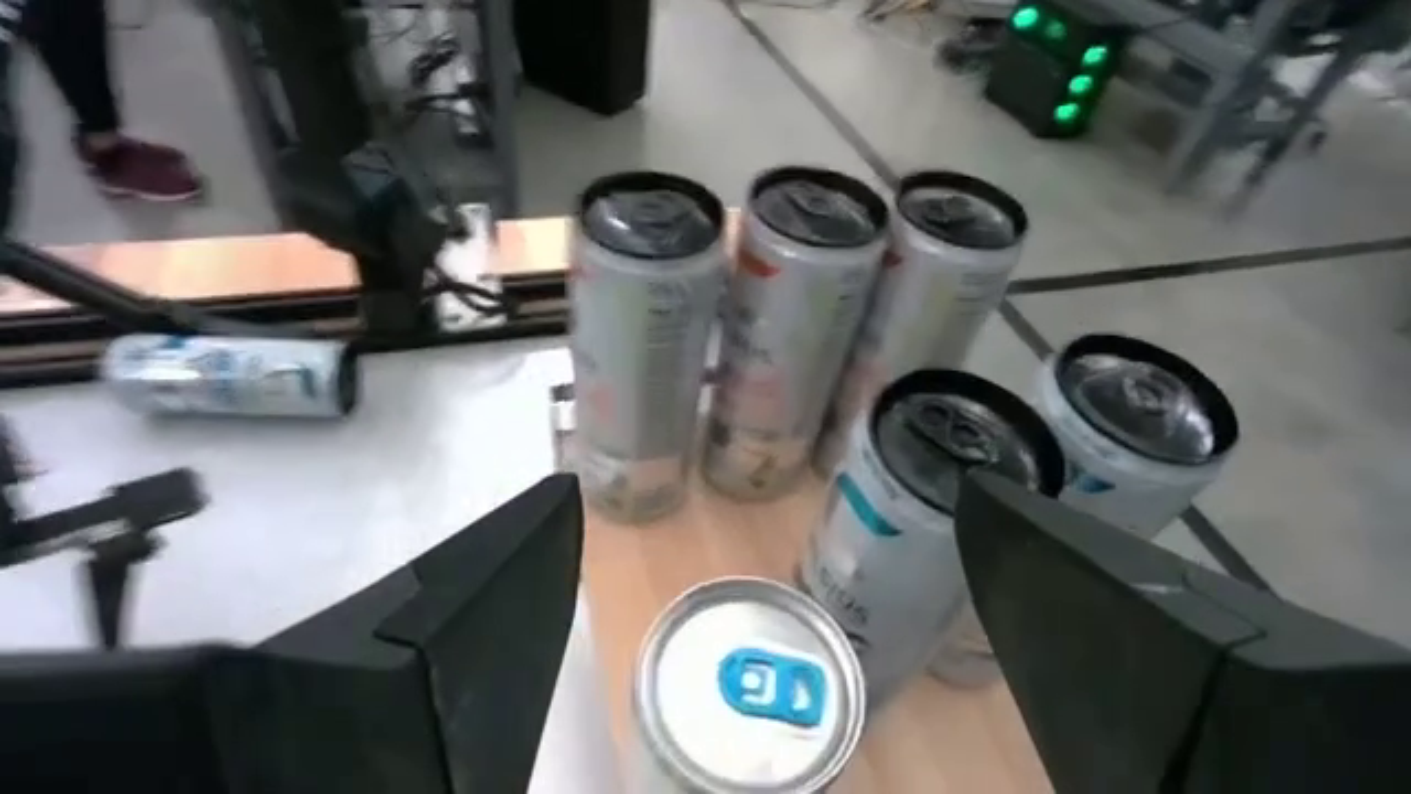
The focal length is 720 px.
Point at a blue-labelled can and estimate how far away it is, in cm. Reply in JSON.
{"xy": [232, 376], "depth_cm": 50.8}
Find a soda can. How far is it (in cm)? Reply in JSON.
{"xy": [816, 212], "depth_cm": 26.9}
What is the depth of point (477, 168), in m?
2.11
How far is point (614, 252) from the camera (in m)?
0.24
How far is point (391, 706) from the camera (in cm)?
5.2
